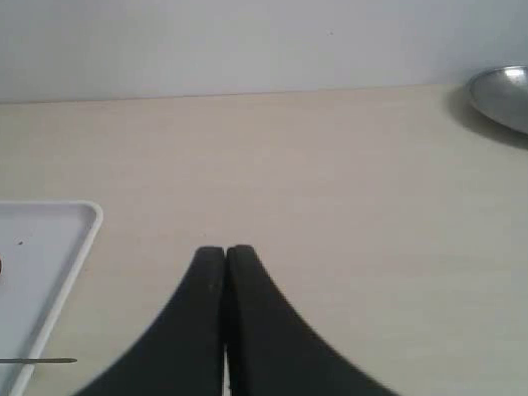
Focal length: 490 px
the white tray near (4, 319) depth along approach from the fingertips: 0.20 meters
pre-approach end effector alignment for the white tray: left 0.16 meters, then down 0.17 meters
